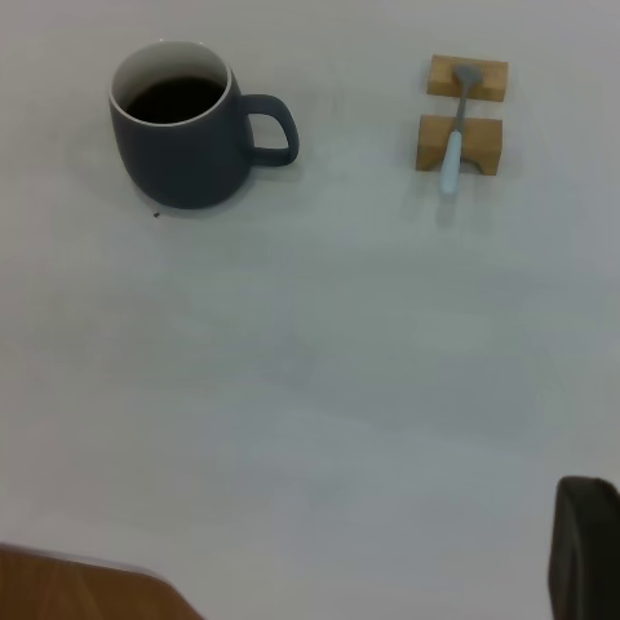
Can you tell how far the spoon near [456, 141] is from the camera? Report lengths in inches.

I'd estimate 21.5 inches.

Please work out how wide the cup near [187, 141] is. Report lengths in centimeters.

Probably around 9.5 centimeters.

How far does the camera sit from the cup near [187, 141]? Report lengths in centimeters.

51.1 centimeters or so.

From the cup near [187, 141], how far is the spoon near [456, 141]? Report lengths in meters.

They're about 0.183 meters apart.

